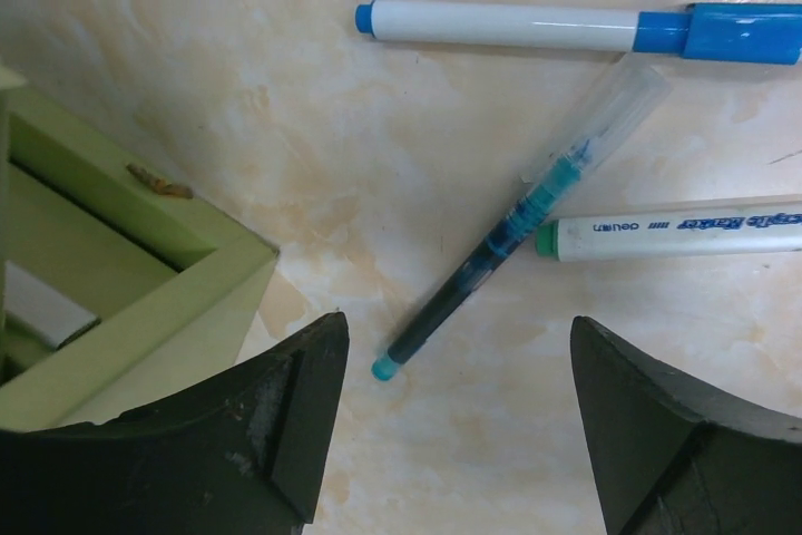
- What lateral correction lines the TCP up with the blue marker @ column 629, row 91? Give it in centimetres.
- right: 4.6 centimeters
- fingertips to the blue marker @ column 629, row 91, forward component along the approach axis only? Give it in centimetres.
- 3.6 centimeters
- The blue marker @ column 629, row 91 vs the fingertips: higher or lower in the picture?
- higher
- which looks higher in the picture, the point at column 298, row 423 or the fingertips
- the fingertips
